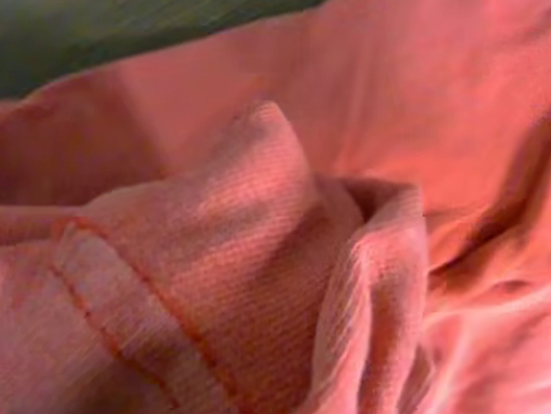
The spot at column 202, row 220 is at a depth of 3.3in.
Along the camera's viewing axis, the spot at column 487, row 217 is 5.7in out.
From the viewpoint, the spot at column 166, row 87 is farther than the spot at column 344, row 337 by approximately 3.1in.
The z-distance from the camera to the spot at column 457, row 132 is 5.7in.
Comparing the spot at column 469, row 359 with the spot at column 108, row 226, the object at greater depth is the spot at column 469, row 359.
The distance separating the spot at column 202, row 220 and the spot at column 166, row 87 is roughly 3.1in.
